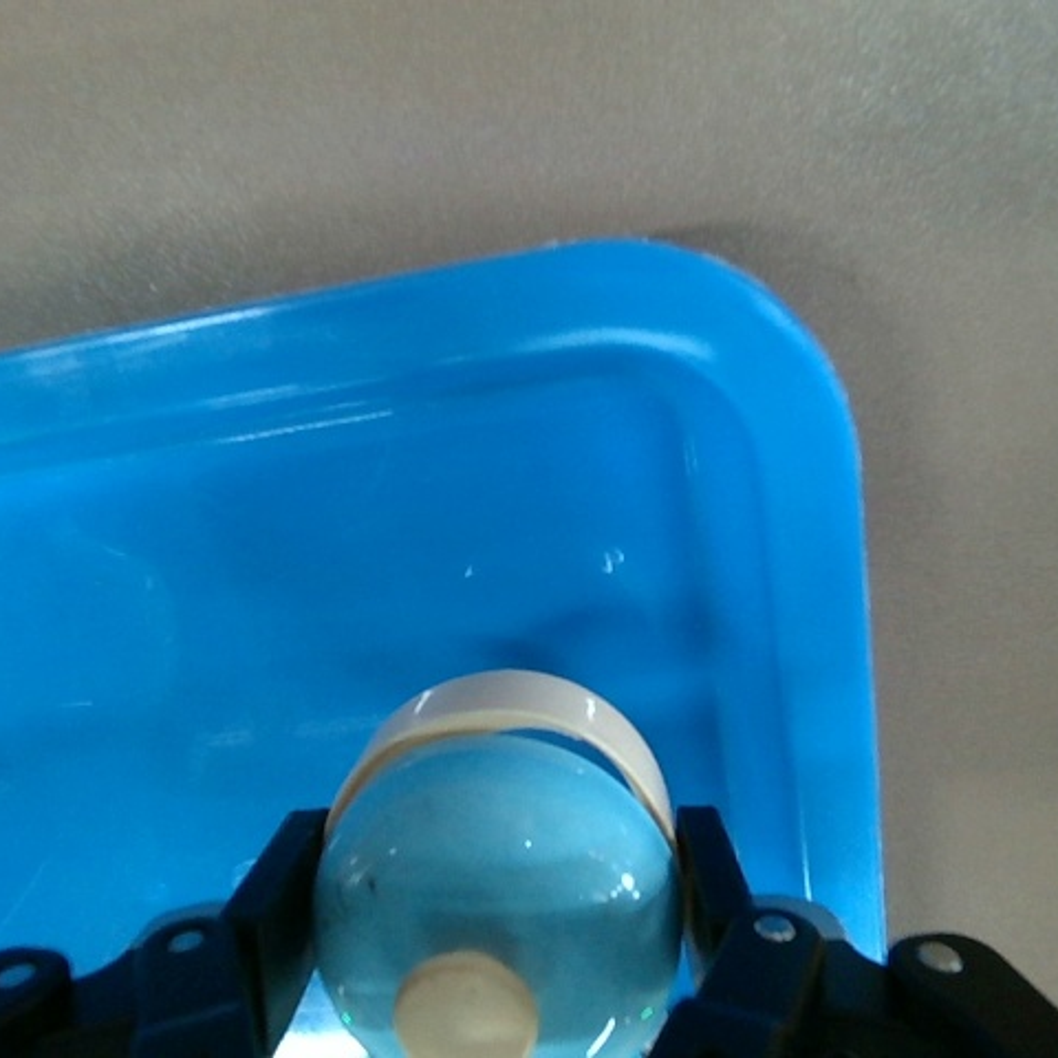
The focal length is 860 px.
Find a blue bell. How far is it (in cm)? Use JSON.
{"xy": [497, 882], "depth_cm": 11.2}
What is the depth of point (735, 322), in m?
0.12
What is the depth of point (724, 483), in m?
0.15
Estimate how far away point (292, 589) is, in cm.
17.3
